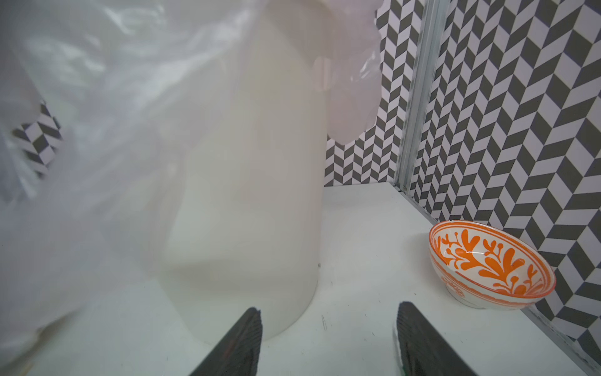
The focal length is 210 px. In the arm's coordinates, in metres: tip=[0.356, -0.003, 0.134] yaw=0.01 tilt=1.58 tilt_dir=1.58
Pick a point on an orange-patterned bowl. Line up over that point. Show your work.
Orange-patterned bowl: at (495, 274)
Where the gripper would land: below the picture
Error right in the picture ≈ 0.233 m
Error up in the picture ≈ 0.141 m
Picture right, in the arm's axes = (cos(yaw), sin(yaw)) = (cos(0.01), sin(0.01)) = (1.000, 0.010)
Picture up, in the arm's axes = (-sin(yaw), cos(yaw)) = (-0.010, 1.000)
Move = error right × picture right + error up × picture up = 0.233 × (1.000, 0.010) + 0.141 × (-0.010, 1.000) = (0.232, 0.143) m
New position = tip + move = (0.356, -0.003) + (0.232, 0.143) = (0.588, 0.140) m
Distance to move = √(0.232² + 0.143²) = 0.273 m
Lined up before moving (within 0.02 m)? 0.273 ≥ 0.02, so no
